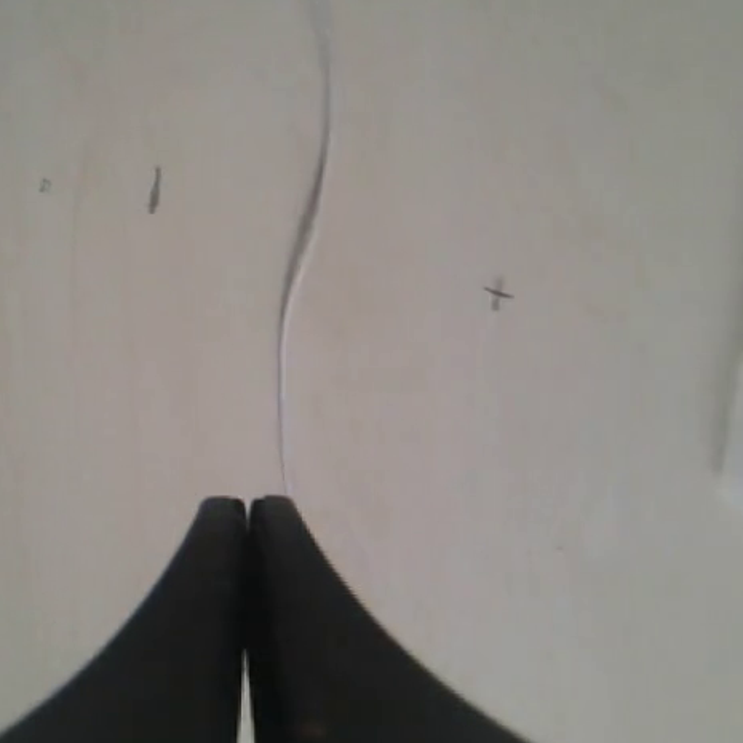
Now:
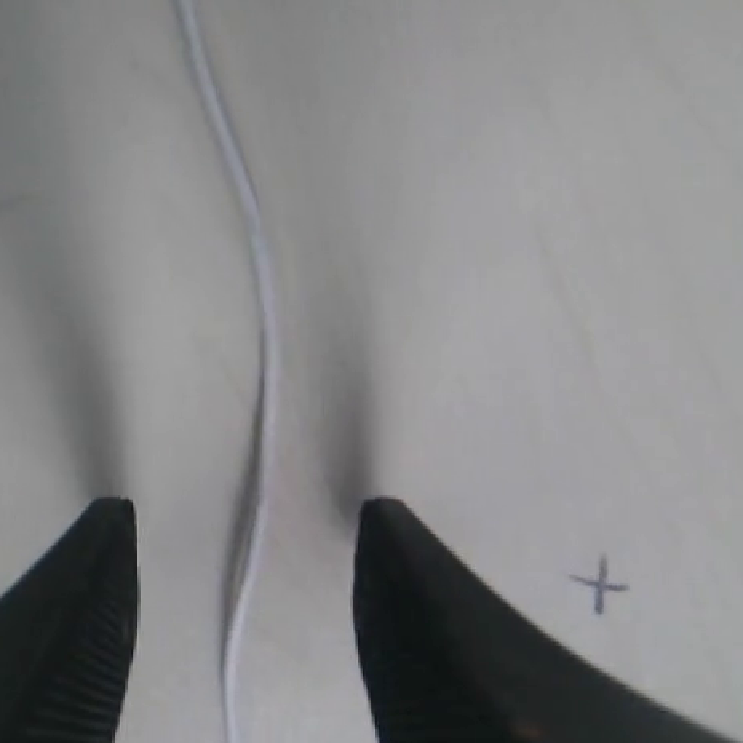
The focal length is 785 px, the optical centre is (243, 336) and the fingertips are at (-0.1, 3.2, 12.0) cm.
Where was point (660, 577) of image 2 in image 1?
[534, 293]
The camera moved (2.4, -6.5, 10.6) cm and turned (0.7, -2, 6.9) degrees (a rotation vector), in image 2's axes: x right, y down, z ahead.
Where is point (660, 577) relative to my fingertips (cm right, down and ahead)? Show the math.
Same point in image 1: (534, 293)
Lens distortion: small
Without the rotation = (534, 293) rotated by (-0.7, 2, -6.9) degrees = (558, 265)
Disparity in y = 265 - 577 = -312 px
Pixels from centre = 265 - 336 = -71 px
Depth = (focal length · move down - pixels from centre · move ahead) / disparity = (785 · (-6.5) - (-71) · 10.6) / (-312) = (-5102.5 - (-752.6)) / (-312) = -4349.9 / (-312) = 13.9 cm
Right of the camera = (x - centre x) · depth / focal length = (660 - 243) · 13.9 / 785 = 7.4 cm
Down from the camera = (y - centre y) · depth / focal length = (577 - 336) · 13.9 / 785 = 4.3 cm
From the fingertips = (right, down, depth) - fingertips = (7.4, 4.3, 13.9) - (-0.1, 3.2, 12.0) = (7.5, 1.1, 1.9) cm
Is that point where the fingertips would close? no
